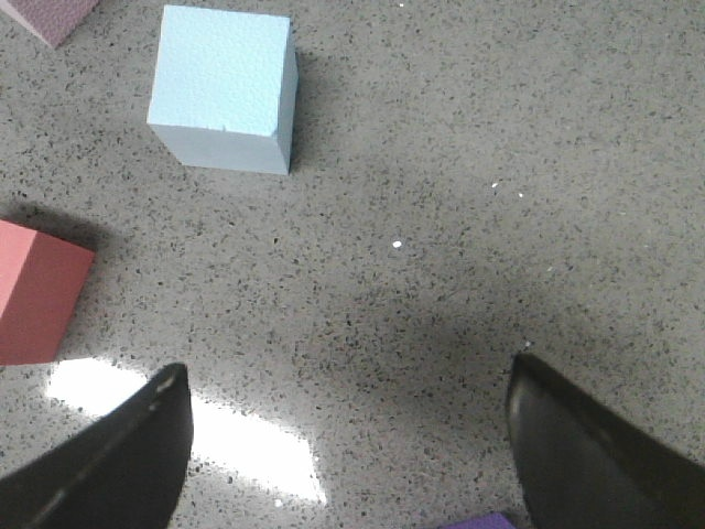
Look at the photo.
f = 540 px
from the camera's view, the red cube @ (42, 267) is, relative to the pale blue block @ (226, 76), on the left.
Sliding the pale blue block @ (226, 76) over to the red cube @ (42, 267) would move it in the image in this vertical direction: down.
